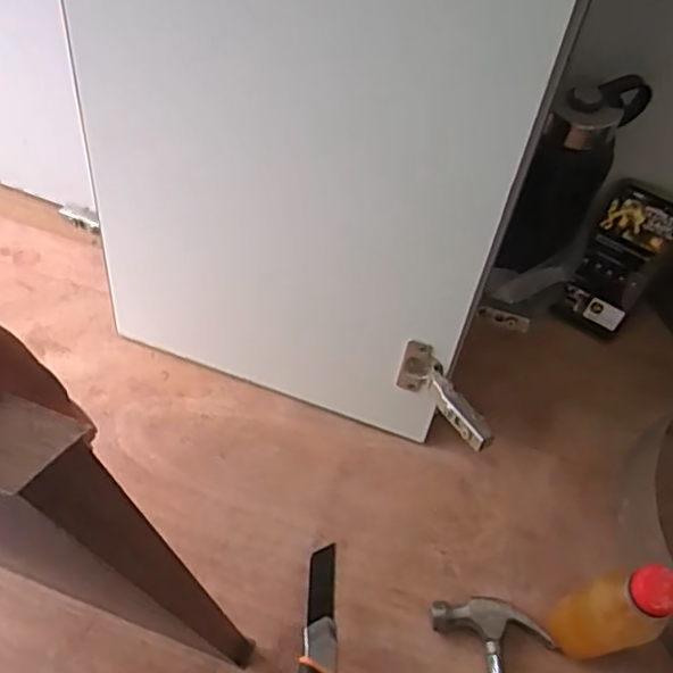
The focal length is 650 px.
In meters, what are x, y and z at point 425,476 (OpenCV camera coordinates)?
(0.086, 0.135, 0.623)

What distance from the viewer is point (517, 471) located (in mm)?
630

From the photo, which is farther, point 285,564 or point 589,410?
point 589,410

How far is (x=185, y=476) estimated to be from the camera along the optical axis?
630 mm

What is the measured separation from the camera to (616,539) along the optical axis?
0.586 m

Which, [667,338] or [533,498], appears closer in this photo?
[533,498]

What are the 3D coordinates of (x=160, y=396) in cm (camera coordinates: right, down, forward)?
(-18.1, 6.2, 66.9)

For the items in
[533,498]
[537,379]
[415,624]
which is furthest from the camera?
[537,379]

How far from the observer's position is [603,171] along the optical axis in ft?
1.858

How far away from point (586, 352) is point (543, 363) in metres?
0.050

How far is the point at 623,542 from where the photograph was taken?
0.583 meters

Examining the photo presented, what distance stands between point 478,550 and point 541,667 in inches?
4.12

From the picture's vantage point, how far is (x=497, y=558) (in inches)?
23.25

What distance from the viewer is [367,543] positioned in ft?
1.943

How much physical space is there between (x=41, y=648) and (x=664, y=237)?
0.680 metres

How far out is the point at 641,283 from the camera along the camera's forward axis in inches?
26.45

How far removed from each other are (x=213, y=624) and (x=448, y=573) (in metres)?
0.210

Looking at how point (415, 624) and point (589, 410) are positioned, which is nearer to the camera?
point (415, 624)

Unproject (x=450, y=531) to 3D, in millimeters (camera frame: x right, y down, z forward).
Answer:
(106, 180, 600)

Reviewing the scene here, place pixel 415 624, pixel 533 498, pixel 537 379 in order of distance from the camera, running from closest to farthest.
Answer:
pixel 415 624, pixel 533 498, pixel 537 379

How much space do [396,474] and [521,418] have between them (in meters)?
0.147

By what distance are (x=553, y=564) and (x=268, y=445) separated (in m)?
0.285

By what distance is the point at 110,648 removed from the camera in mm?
545
